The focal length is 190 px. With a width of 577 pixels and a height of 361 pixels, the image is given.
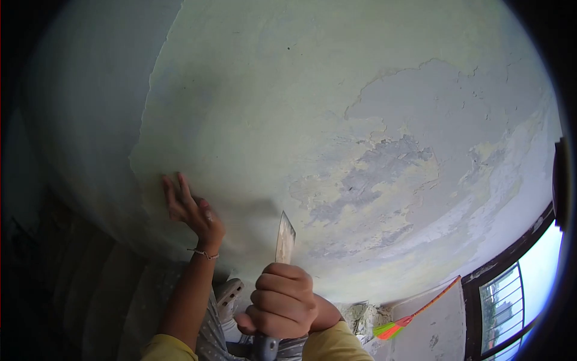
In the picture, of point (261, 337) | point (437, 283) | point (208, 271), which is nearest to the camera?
point (261, 337)

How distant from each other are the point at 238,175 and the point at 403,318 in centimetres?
106.8

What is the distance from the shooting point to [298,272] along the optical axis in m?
0.181

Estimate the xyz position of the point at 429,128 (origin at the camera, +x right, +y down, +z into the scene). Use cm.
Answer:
(17.1, -6.8, 16.4)

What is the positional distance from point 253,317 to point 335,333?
24.7 cm

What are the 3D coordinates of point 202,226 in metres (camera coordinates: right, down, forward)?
(-0.161, 0.079, 0.327)

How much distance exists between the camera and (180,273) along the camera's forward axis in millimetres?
332

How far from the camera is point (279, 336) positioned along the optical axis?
132 millimetres

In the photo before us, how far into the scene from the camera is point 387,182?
23.3 cm

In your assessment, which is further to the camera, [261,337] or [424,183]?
[424,183]

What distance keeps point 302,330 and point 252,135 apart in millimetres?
225

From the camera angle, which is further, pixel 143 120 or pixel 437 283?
pixel 437 283

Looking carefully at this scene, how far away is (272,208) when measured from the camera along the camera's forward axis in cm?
30.5

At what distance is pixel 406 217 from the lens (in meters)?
0.278

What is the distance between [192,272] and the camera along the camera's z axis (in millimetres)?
331

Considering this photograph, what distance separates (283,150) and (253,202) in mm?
119

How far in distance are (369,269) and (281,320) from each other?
0.417 m

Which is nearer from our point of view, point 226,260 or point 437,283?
point 226,260

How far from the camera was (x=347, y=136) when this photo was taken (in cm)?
19.9

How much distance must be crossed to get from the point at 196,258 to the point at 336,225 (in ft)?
0.940

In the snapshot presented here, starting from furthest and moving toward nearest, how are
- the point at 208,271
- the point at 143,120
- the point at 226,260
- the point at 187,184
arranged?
the point at 226,260 > the point at 208,271 > the point at 187,184 > the point at 143,120

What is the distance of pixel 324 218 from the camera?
30.6 cm

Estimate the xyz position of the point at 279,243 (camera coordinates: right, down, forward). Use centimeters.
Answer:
(-0.8, 7.2, 22.2)
